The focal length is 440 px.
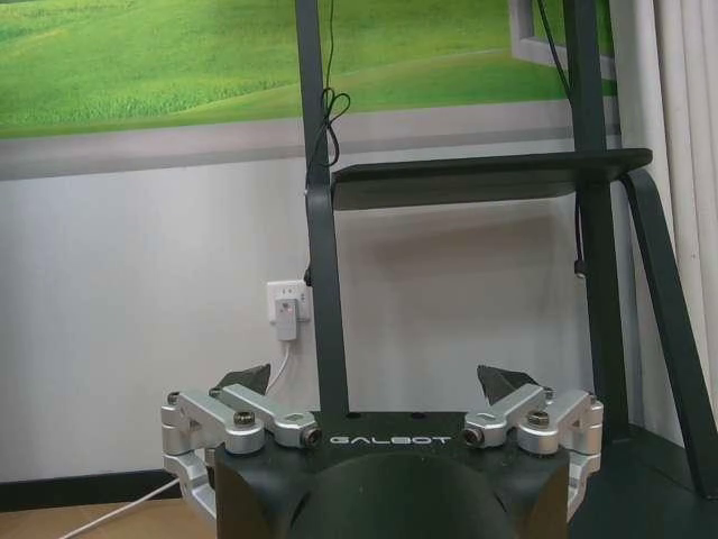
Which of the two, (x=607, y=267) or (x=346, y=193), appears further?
(x=607, y=267)

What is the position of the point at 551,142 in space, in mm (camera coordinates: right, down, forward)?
(423, -281, 935)

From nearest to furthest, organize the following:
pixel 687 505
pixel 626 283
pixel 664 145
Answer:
pixel 687 505
pixel 664 145
pixel 626 283

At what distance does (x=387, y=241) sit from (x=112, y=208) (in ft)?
1.906

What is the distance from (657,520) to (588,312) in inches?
14.72

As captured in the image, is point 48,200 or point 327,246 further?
point 48,200

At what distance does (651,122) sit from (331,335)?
2.321ft

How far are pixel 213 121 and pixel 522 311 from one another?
76.7 cm

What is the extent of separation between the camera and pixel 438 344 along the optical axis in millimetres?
931

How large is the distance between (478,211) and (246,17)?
2.102 feet

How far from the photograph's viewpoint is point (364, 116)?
3.039 feet

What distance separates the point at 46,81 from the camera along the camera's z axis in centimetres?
91.2

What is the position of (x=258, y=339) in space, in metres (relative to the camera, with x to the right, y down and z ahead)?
(-0.199, 0.140, 0.921)

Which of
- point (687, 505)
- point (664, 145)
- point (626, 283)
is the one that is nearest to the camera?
point (687, 505)

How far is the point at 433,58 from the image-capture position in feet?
3.049

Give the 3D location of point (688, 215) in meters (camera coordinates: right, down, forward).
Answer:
(0.610, -0.106, 0.795)

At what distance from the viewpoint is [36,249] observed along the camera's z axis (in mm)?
912

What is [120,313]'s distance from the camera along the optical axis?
916 millimetres

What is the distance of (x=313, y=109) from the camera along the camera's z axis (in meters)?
0.783

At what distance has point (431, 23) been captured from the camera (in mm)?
930

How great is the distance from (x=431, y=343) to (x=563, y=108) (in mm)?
577

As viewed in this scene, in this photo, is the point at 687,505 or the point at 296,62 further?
the point at 296,62

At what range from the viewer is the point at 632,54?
0.835m
